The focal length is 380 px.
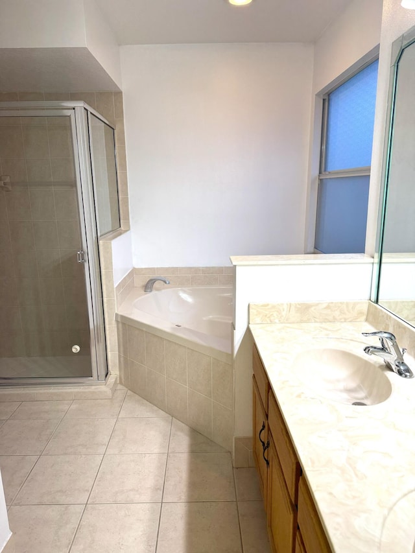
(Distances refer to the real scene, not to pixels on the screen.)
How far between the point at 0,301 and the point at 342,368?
2.69 meters

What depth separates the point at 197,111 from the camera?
3145 millimetres

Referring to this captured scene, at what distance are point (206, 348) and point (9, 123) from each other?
2.02m

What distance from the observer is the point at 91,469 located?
201 centimetres

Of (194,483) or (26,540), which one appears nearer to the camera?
(26,540)

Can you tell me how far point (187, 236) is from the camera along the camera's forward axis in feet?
11.1

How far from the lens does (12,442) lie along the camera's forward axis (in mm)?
2230

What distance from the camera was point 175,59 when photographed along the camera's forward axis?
10.0ft

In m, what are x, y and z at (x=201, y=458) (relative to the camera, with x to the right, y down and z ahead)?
(-0.03, 1.00, 2.07)

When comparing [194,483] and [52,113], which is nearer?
[194,483]

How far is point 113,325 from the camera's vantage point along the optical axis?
279 centimetres

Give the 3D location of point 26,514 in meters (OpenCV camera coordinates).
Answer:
(-0.83, 1.09, 1.73)

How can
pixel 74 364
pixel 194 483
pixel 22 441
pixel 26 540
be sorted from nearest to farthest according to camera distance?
pixel 26 540, pixel 194 483, pixel 22 441, pixel 74 364

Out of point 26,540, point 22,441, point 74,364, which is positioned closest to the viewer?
point 26,540

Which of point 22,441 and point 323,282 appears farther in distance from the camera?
point 22,441

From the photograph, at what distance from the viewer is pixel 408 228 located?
4.86ft

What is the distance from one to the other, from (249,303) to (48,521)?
4.39 ft

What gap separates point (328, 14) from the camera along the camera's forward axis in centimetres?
251

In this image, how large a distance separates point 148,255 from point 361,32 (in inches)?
88.3

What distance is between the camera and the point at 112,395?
271 centimetres

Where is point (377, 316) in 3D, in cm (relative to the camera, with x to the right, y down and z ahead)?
(76, 18, 169)

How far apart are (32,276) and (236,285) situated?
1.90m

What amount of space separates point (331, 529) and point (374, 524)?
0.28ft
